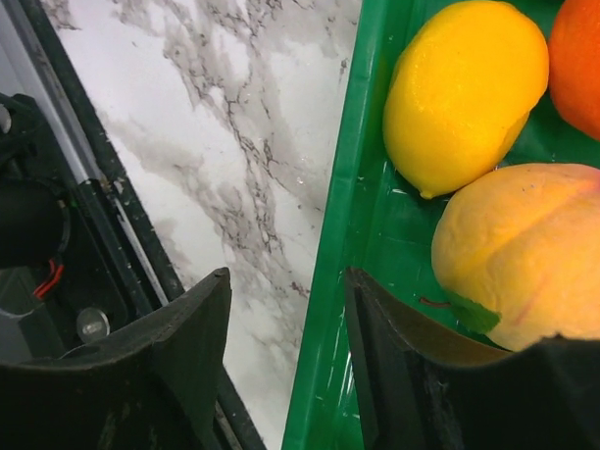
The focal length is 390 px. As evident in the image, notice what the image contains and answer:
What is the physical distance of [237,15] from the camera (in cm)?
24.6

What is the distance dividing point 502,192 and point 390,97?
6.1 centimetres

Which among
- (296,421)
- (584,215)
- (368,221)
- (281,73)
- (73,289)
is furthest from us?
(73,289)

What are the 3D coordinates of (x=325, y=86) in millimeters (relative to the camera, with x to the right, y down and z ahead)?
(15, -83, 230)

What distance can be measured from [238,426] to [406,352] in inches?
9.24

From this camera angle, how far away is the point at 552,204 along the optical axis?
0.136 meters

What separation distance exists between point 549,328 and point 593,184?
0.057 meters

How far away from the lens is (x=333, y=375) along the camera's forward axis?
0.209m

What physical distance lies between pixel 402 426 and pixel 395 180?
0.553 ft

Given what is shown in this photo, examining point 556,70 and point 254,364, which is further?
point 254,364

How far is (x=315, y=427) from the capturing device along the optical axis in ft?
0.626

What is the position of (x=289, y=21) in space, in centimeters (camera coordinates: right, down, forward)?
(-0.6, -12.5, 23.5)

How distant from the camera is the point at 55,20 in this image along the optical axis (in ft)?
0.961

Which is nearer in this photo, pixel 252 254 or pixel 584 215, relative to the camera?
pixel 584 215

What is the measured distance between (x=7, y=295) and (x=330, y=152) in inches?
11.63

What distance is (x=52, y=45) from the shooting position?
301mm

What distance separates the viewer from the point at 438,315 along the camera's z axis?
21.5 cm

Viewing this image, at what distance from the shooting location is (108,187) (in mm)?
292

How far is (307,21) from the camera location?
9.13 inches

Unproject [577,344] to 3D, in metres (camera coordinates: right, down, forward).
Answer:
(0.024, 0.010, 0.033)

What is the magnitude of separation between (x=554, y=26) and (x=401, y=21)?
0.065m

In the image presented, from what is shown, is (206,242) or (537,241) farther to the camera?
(206,242)

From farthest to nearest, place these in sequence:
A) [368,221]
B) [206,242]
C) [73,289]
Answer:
1. [73,289]
2. [206,242]
3. [368,221]
